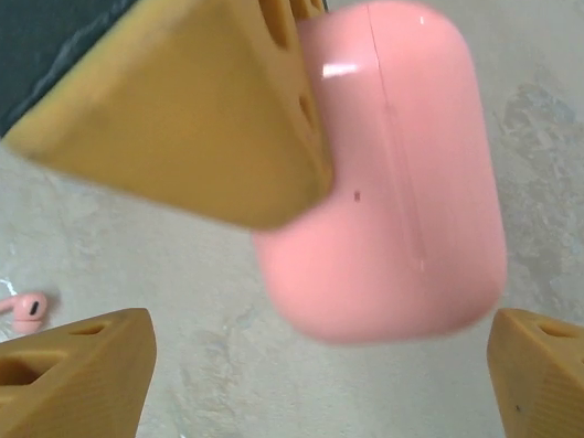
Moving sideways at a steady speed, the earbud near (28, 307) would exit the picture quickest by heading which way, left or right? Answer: left
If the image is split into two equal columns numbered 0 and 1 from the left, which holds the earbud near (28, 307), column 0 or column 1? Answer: column 0
